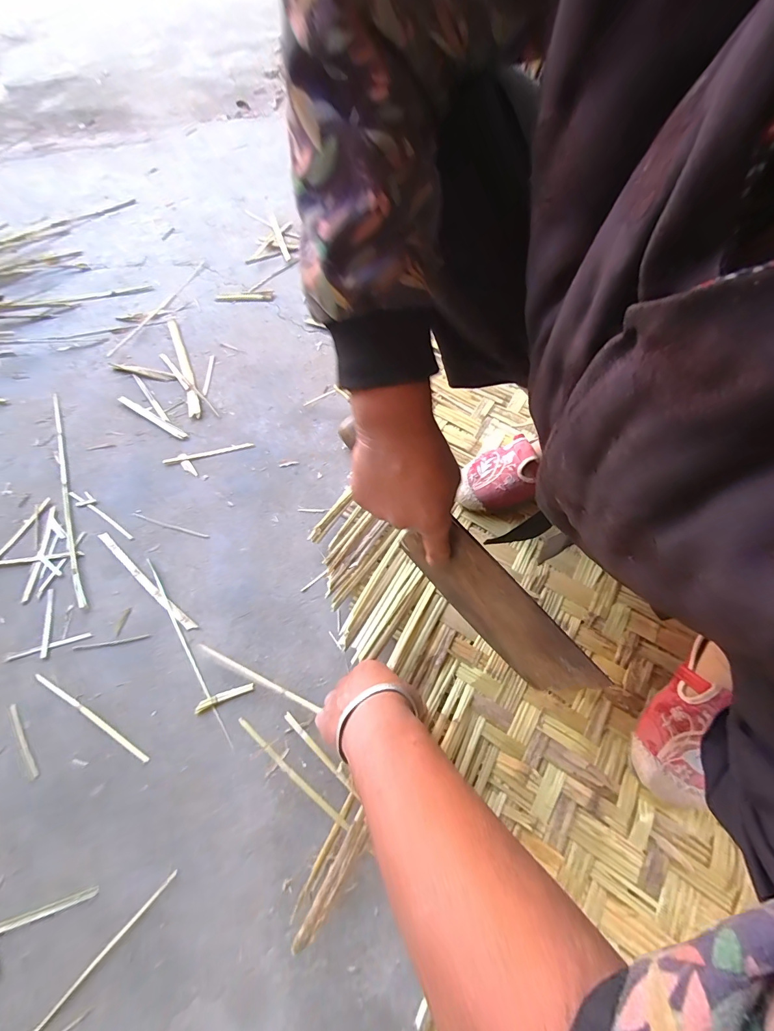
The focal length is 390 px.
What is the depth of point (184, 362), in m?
0.69
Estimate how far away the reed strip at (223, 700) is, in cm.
43.2
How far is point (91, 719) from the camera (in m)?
0.43
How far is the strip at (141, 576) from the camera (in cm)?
50.5
